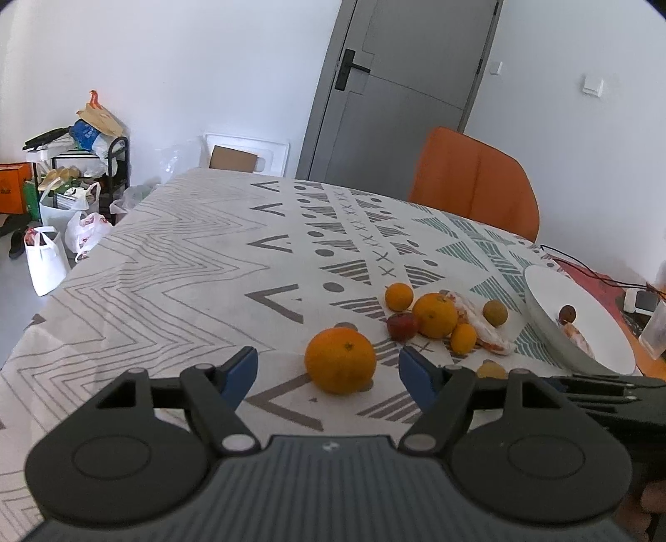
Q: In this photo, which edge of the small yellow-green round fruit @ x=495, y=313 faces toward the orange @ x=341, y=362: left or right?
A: left
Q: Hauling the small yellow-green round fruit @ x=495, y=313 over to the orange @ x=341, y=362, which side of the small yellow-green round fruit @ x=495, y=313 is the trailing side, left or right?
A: right
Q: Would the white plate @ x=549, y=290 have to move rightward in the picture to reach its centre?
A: no
